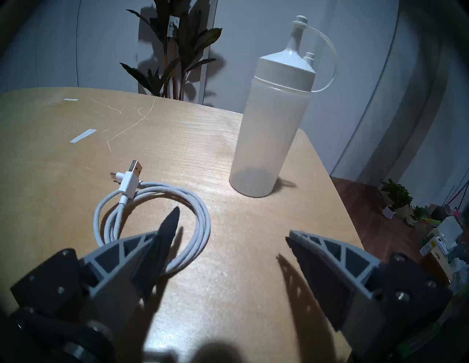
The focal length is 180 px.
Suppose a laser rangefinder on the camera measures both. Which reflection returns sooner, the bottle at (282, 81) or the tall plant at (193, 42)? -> the bottle
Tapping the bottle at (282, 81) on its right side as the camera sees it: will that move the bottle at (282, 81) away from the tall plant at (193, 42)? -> no
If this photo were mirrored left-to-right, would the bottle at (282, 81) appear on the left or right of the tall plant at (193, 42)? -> left
